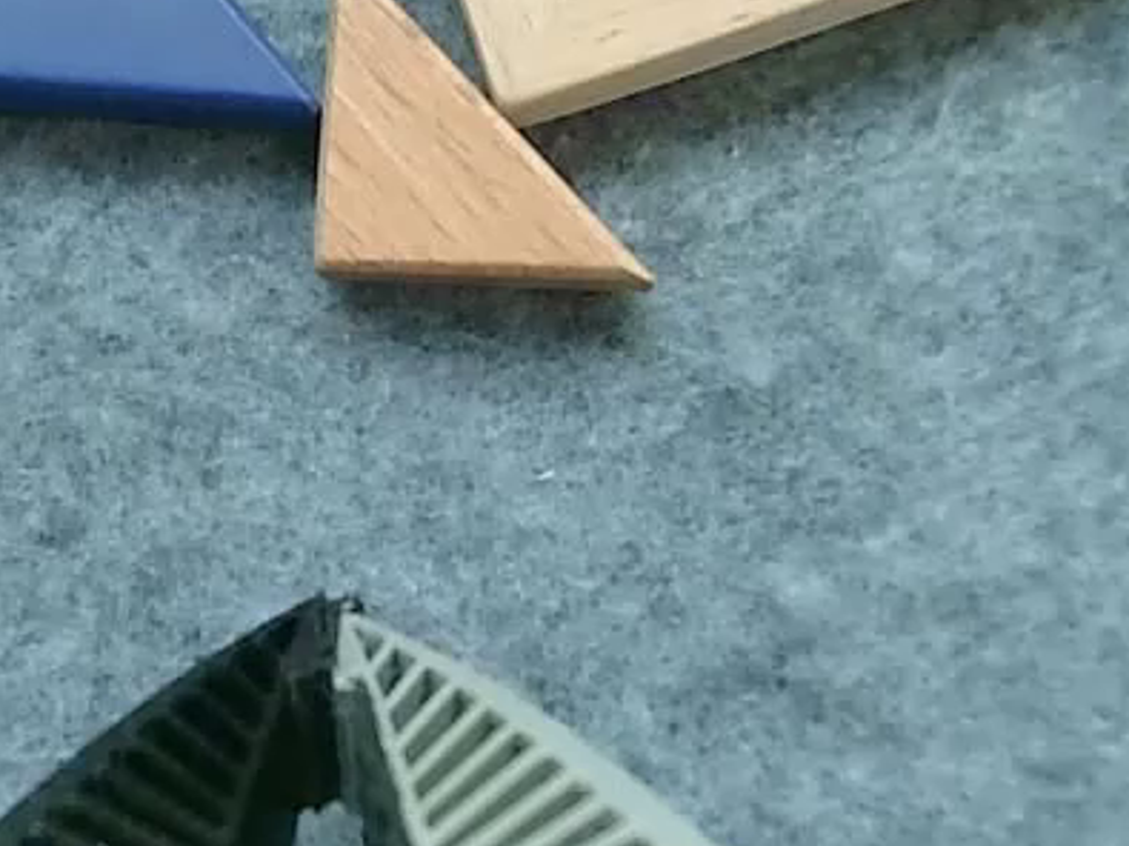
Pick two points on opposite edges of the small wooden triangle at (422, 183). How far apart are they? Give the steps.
Physical size ~ 2.3 cm
Endpoints: (330, 271), (498, 112)
Size in pixels = sqrt((498 - 330)**2 + (271 - 112)**2) = 231 px
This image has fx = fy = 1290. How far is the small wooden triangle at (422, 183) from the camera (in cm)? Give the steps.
Depth = focal length * physical size / size in pixels = 1290 * 2.3 / 231 = 12.8 cm
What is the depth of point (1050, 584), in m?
0.13
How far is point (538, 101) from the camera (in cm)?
13.0
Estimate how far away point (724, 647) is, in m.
0.13
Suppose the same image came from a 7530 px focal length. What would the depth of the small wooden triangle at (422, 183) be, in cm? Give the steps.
Depth = focal length * physical size / size in pixels = 7530 * 2.3 / 231 = 75.0 cm
